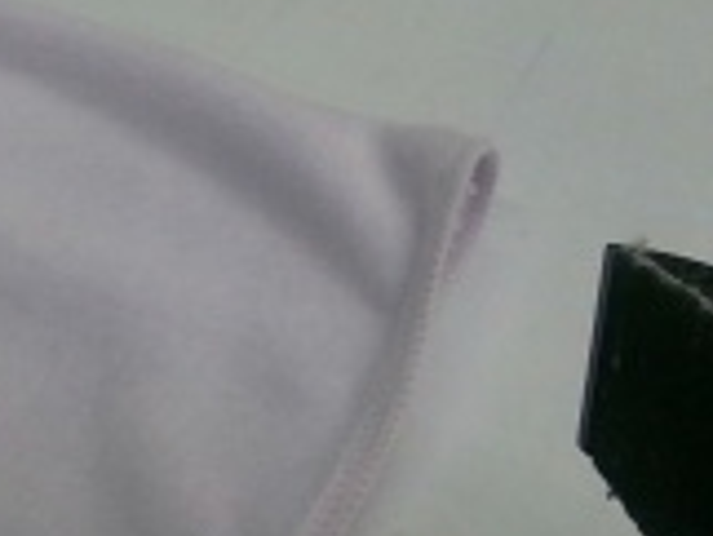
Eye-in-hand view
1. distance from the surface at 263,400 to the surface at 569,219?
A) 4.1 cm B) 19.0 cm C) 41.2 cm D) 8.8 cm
D) 8.8 cm
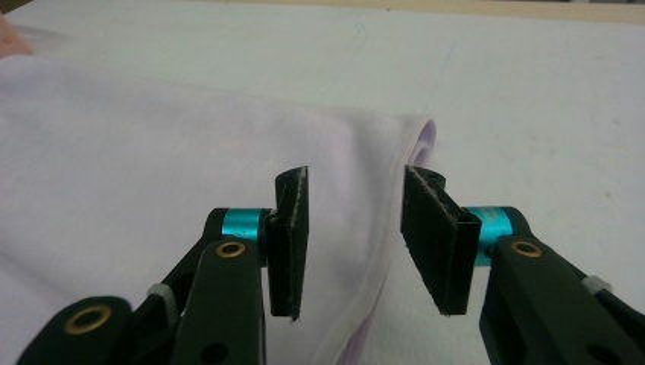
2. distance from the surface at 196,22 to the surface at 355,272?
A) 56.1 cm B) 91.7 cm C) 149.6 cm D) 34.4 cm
D) 34.4 cm
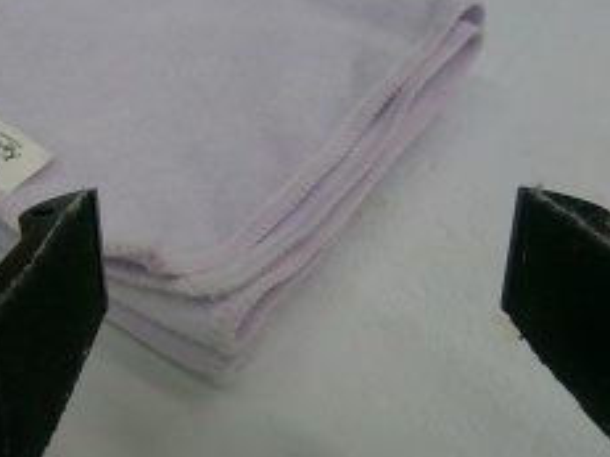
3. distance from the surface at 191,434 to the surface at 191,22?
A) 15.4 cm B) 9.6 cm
A) 15.4 cm
